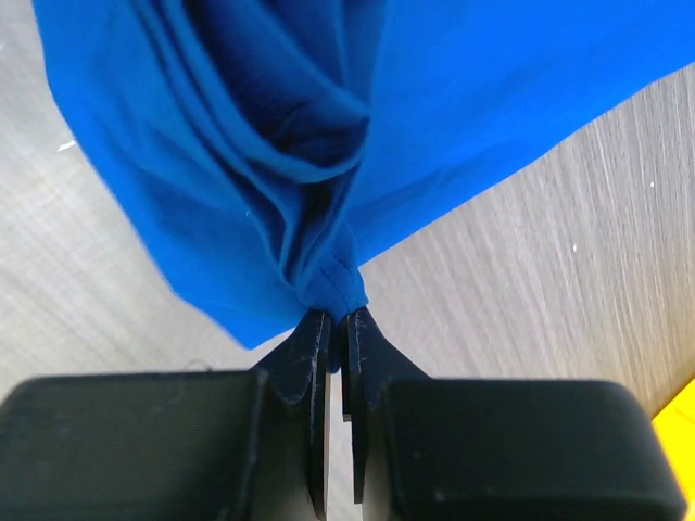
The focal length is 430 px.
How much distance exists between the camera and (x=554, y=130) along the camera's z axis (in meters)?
0.219

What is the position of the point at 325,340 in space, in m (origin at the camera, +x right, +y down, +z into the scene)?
(-0.006, 0.020, 0.107)

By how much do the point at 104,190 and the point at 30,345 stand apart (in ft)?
0.242

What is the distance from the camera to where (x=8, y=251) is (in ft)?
0.527

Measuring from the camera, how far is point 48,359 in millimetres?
179

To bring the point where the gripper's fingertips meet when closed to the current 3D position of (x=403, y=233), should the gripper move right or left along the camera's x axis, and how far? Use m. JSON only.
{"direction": "right", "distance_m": 0.030}

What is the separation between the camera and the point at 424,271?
8.96 inches

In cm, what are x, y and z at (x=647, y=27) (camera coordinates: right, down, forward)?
(14.9, -11.6, 21.0)

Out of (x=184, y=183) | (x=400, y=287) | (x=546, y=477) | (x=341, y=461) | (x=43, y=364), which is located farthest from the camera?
(x=341, y=461)

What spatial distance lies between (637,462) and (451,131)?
181 mm

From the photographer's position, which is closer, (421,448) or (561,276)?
(421,448)

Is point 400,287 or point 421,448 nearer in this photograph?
point 421,448

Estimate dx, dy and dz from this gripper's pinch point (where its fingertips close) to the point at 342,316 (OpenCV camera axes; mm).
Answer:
(1, -1, -18)

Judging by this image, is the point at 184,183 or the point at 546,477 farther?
the point at 184,183

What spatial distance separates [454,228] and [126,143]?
15.6cm

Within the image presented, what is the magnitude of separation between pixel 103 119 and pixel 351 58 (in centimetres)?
9.3

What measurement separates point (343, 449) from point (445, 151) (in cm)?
18.0

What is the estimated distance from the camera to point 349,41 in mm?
159

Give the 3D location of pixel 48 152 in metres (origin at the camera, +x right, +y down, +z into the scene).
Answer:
(-0.110, -0.039, 0.154)

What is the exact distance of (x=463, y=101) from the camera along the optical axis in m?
0.190

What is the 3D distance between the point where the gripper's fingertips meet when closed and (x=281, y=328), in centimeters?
4.9

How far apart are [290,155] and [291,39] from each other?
41mm

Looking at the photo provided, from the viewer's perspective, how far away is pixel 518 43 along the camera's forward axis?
0.618 ft

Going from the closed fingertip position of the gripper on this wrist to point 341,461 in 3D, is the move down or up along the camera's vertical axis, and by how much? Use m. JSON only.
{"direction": "down", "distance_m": 0.104}

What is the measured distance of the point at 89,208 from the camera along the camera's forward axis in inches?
6.48

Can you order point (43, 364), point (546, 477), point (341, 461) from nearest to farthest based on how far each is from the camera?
point (546, 477) → point (43, 364) → point (341, 461)

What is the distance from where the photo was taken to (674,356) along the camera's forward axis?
337 millimetres
